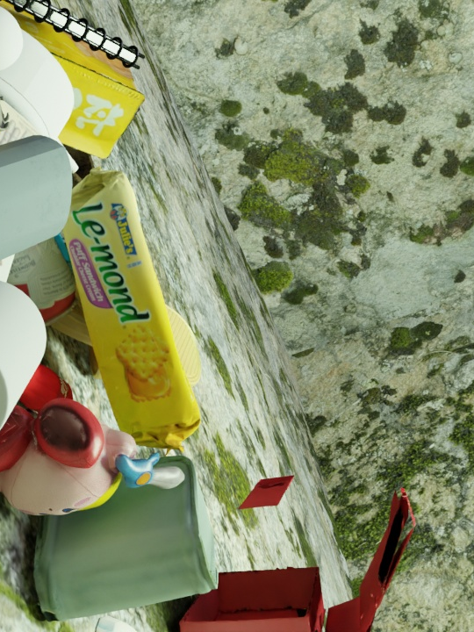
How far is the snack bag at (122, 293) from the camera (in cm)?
68.6
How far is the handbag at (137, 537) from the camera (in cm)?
58.6
